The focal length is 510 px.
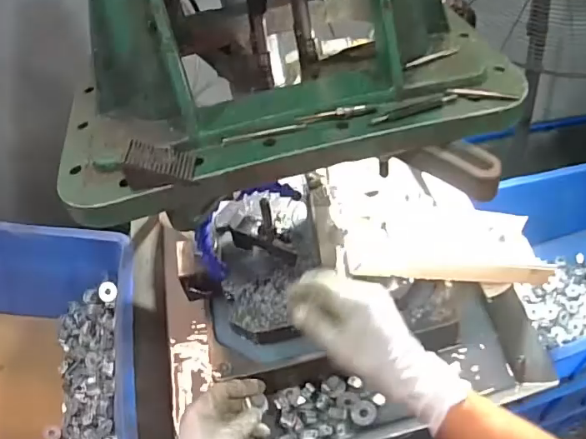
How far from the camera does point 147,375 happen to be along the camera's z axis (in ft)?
1.93

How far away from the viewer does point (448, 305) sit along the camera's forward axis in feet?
1.89

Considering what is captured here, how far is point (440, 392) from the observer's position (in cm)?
40.7

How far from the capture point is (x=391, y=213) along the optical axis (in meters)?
0.65

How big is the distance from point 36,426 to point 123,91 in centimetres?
57.5

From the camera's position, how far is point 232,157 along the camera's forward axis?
359mm

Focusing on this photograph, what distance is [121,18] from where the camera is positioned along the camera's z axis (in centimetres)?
33.2

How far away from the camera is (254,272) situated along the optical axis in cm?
60.8

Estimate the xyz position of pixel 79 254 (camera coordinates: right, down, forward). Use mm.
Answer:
(-324, 48, 732)

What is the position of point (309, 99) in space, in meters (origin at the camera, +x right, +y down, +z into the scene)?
(0.013, -0.090, 0.376)

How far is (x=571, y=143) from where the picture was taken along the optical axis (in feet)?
5.60

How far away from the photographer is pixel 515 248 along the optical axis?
0.63 m

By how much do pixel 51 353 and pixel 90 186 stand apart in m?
0.53

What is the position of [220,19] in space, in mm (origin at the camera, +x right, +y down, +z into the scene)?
(-77, -220, 527)
